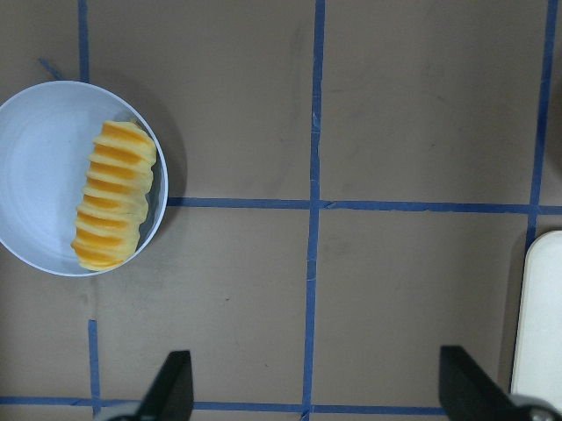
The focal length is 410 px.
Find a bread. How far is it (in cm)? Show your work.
Pixel: (114, 206)
Endpoints: (99, 269), (130, 123)
Apparent size = √((130 - 99)² + (269 - 123)²) = 149 px
True size ≈ 14.8 cm
Depth = focal length × true size / apparent size = 410 × 14.8 / 149 = 40.7 cm
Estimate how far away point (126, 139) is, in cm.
39.4
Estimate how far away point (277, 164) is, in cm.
43.7
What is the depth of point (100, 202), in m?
0.393
